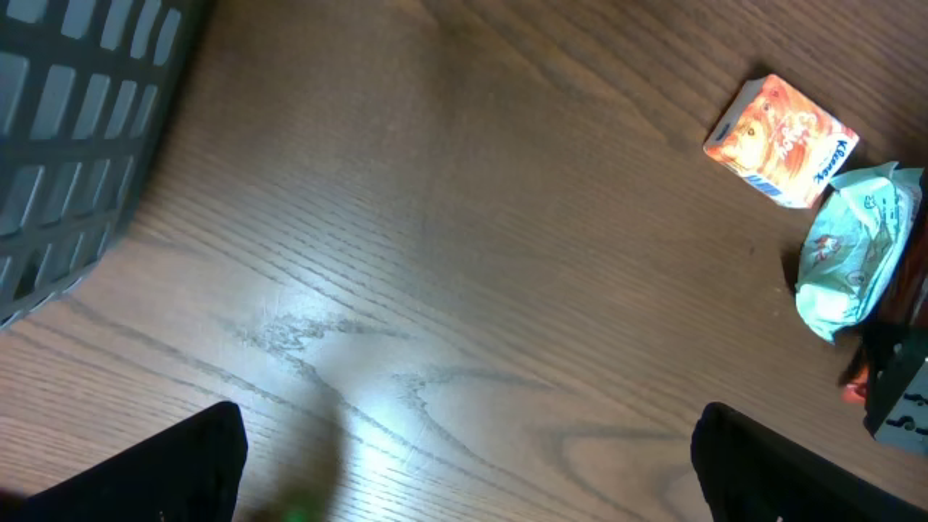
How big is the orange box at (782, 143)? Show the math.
True span ~ 7.4 cm
Endpoints: (730, 107), (831, 176)
Apparent span = sqrt((831 - 730)**2 + (176 - 107)**2) = 122 px
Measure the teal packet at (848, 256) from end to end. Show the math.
True span ~ 12.1 cm
Endpoints: (815, 332), (891, 162)
Apparent span = sqrt((891 - 815)**2 + (332 - 162)**2) = 186 px
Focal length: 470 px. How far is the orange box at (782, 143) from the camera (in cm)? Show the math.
Depth = focal length * true span / apparent span = 470 * 7.4 / 122 = 28.5 cm
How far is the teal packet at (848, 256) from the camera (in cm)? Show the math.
Depth = focal length * true span / apparent span = 470 * 12.1 / 186 = 30.6 cm
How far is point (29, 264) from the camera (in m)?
0.18
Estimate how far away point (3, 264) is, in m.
0.16
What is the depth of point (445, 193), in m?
0.29
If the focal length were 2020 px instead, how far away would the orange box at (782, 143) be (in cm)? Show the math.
Depth = focal length * true span / apparent span = 2020 * 7.4 / 122 = 122.5 cm
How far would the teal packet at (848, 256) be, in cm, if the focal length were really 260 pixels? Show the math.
Depth = focal length * true span / apparent span = 260 * 12.1 / 186 = 16.9 cm
